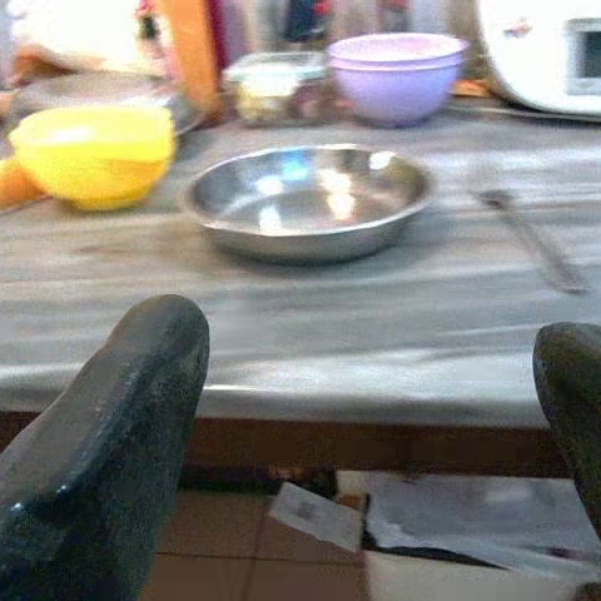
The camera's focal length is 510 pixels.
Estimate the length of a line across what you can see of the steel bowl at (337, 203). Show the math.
Actual span ≈ 15.3 cm
Edges: (187, 207), (430, 201)
Span in pixels = √((430 − 187)² + (207 − 201)²) = 243 px
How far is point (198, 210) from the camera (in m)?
0.335
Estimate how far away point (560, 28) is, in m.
0.533
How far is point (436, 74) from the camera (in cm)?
51.7
